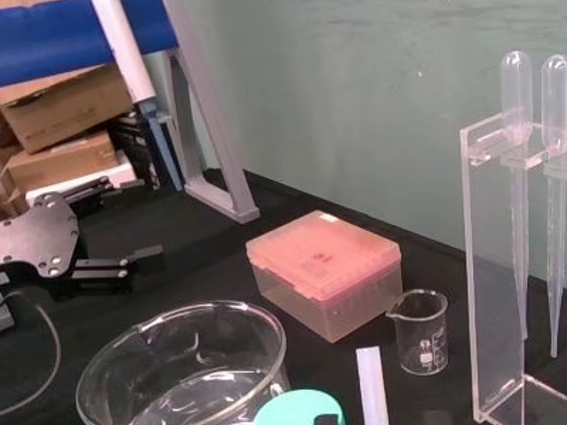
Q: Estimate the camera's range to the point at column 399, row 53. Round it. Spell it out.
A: eighty-eight centimetres
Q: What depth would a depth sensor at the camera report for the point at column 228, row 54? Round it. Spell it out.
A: one hundred thirty-seven centimetres
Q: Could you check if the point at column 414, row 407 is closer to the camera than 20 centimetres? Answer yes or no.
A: no
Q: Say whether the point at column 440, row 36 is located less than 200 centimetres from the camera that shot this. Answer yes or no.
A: yes
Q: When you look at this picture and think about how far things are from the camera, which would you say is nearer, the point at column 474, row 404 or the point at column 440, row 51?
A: the point at column 474, row 404
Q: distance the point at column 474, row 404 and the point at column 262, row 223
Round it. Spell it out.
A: thirty-eight centimetres
